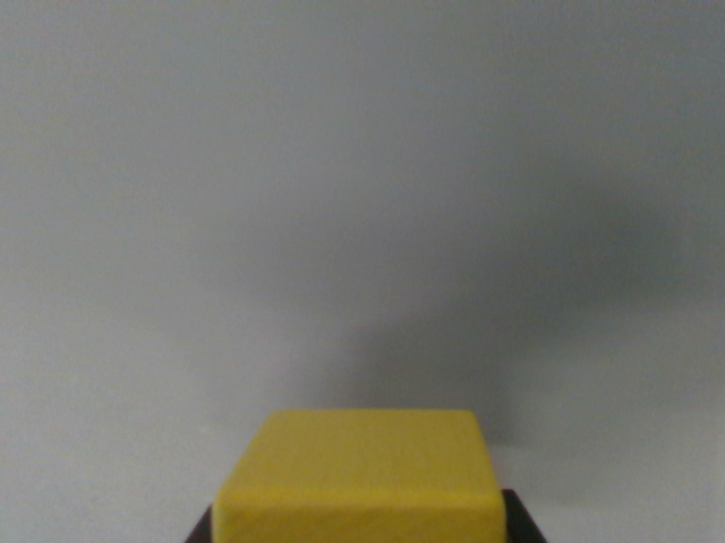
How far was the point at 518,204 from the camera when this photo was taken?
15.6 centimetres

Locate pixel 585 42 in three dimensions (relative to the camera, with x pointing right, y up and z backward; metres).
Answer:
(0.047, 0.051, -0.150)

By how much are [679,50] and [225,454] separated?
13.9 cm

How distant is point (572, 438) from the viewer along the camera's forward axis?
16.3 cm

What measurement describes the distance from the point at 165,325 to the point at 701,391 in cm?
12.6

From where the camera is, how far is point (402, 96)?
0.155m

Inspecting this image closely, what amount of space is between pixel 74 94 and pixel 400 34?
0.076 m

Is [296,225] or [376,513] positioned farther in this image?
[296,225]

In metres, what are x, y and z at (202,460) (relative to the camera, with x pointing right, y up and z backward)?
(-0.041, -0.045, -0.172)

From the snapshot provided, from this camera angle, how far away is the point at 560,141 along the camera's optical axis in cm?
15.3

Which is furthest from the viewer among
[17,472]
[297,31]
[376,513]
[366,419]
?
[17,472]

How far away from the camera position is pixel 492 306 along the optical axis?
160mm

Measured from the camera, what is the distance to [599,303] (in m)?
0.158

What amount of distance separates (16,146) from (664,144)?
148 millimetres

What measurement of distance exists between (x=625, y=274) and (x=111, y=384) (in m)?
0.125

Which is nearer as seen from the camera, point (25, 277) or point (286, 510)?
point (286, 510)

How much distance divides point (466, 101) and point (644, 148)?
0.131 feet

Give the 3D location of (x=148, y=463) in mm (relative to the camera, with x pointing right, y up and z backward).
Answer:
(-54, -46, -174)

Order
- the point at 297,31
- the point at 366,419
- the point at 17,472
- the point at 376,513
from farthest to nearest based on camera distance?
the point at 17,472, the point at 297,31, the point at 366,419, the point at 376,513

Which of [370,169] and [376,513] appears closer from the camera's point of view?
[376,513]

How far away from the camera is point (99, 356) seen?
17.1 centimetres

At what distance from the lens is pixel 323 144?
0.519 feet

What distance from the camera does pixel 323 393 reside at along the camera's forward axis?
167 millimetres
